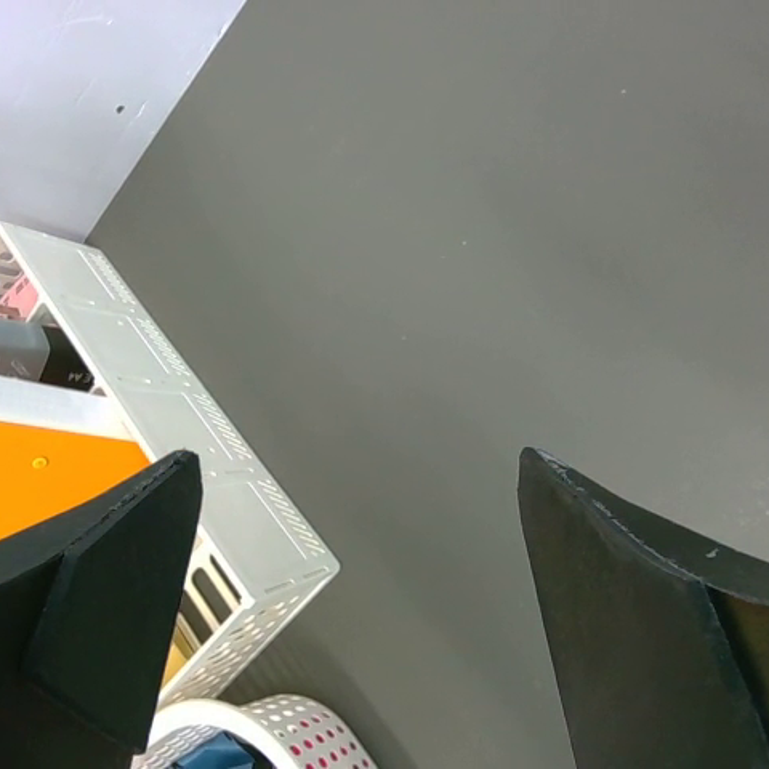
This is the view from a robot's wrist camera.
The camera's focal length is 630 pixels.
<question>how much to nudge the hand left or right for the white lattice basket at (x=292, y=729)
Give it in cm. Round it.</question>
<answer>3 left</answer>
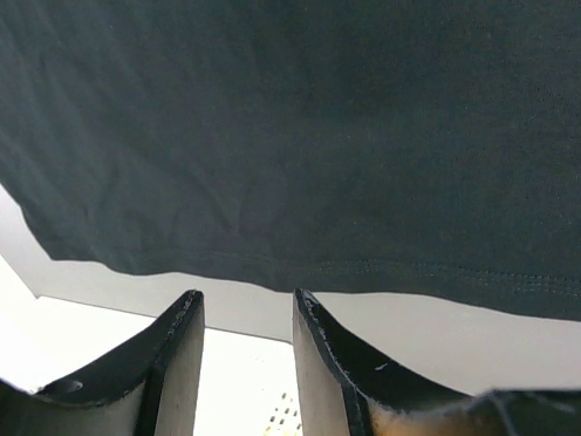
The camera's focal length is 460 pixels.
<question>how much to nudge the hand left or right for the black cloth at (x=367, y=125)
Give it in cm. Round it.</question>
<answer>5 right</answer>
